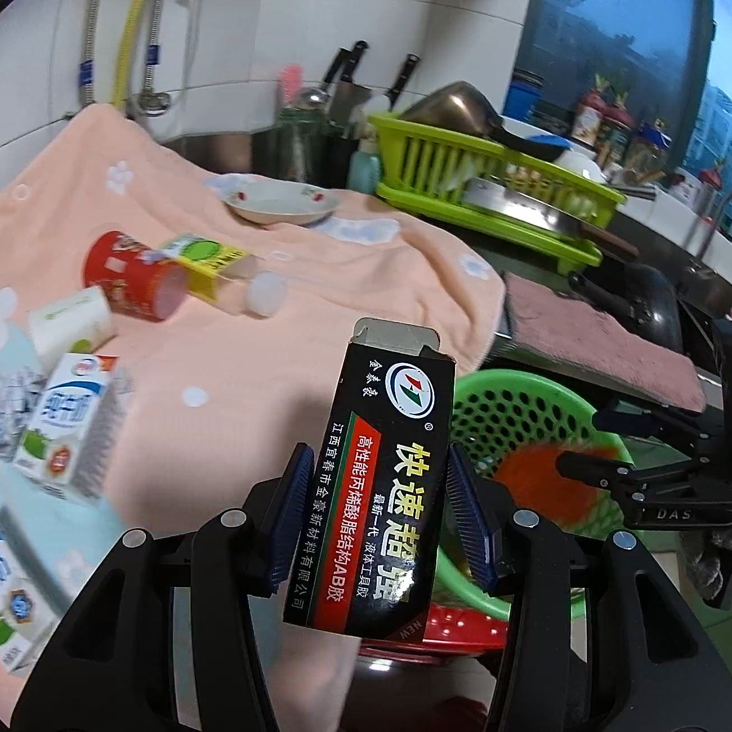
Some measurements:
farther of the tall black glue box seen at (383, 451) and the peach towel seen at (321, 316):
The peach towel.
closest to lens, the green perforated basket seen at (518, 389) or the white-capped jar seen at (268, 293):
The white-capped jar.
camera range to the lime dish rack seen at (490, 169):
438mm.
further back: the red basket seen at (451, 625) or the plate seen at (282, 203):
The plate.
